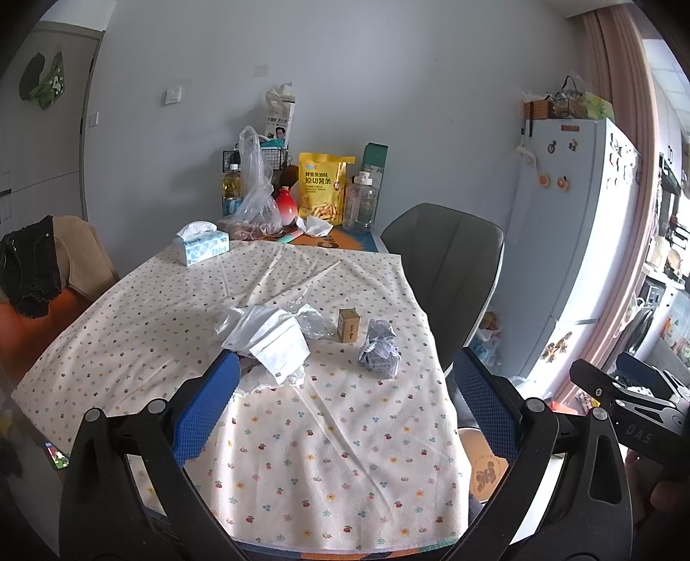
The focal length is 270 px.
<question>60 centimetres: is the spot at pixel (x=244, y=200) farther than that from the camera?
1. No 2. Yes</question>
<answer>2.</answer>
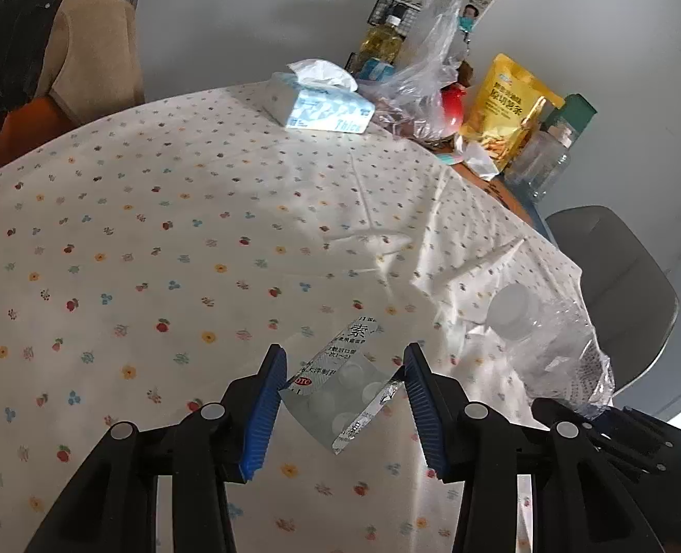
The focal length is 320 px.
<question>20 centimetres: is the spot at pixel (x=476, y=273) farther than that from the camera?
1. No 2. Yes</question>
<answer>2.</answer>
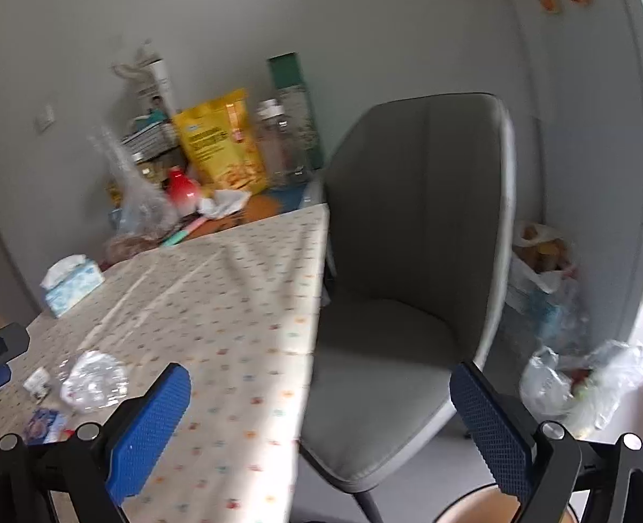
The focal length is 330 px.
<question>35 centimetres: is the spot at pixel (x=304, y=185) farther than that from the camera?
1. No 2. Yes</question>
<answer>2.</answer>
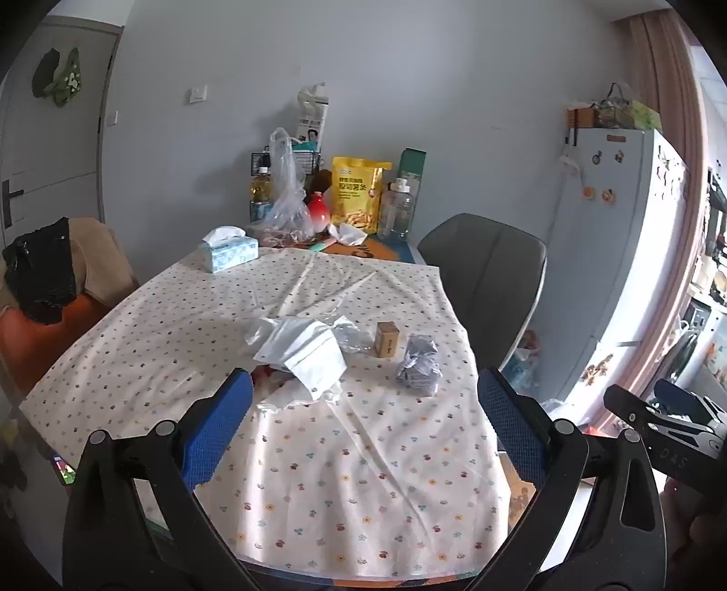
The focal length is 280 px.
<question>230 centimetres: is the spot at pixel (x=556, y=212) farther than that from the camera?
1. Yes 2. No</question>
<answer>2.</answer>
